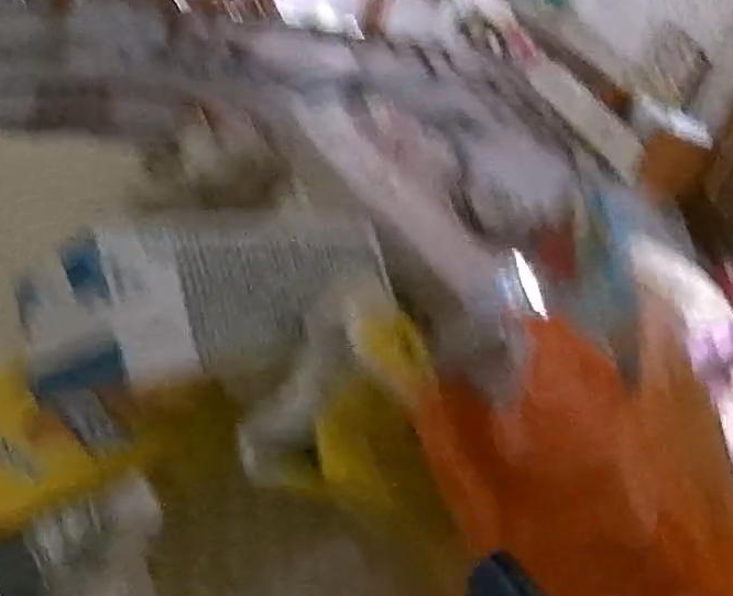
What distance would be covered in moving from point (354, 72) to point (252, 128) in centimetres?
32.2

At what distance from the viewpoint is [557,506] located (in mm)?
138

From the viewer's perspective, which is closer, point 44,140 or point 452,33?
point 44,140

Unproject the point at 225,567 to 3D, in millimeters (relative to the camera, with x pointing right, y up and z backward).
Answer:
(-44, -89, -208)

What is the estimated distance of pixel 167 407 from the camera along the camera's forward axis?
20.8cm

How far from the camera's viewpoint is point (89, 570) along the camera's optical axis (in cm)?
16.2

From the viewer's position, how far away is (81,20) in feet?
1.92

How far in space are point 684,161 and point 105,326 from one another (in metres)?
2.83

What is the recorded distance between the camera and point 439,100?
61.5cm

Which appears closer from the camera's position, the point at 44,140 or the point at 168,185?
the point at 168,185

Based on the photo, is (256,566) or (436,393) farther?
(256,566)

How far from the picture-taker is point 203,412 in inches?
8.33

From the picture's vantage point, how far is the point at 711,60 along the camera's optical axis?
8.440 feet

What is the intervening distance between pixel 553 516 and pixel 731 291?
238.3cm

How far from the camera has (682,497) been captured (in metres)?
0.13

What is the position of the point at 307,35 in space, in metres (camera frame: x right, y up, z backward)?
(-0.050, 0.274, -0.673)

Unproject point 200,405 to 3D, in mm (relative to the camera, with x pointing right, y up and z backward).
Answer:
(-53, -35, -214)

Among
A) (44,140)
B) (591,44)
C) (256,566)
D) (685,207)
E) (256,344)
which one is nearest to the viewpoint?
(256,344)

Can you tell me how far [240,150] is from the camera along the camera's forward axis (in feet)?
1.02

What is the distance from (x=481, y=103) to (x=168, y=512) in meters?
0.54

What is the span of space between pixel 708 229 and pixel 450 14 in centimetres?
251.8

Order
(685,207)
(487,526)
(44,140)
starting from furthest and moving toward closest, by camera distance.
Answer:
(685,207) > (44,140) > (487,526)
